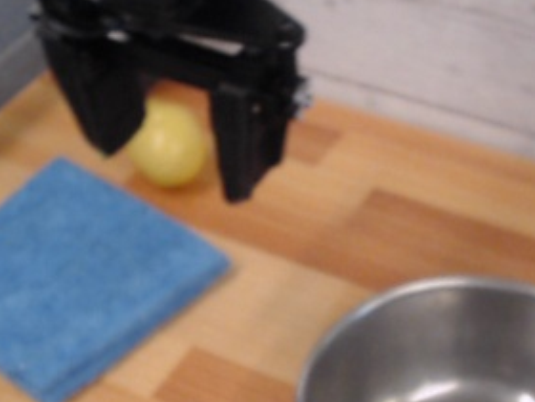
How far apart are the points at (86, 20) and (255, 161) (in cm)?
7.4
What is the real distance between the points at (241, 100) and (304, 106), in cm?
2.2
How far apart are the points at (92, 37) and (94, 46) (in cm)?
0.4
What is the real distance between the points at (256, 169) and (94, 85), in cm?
6.5
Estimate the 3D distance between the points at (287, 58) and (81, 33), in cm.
7.8
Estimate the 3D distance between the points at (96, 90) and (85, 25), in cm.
2.2
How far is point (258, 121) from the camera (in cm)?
36.0
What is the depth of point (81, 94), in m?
0.390
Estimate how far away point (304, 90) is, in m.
0.359
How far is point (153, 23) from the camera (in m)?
0.351
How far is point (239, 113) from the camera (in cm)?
35.7
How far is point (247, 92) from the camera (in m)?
0.351
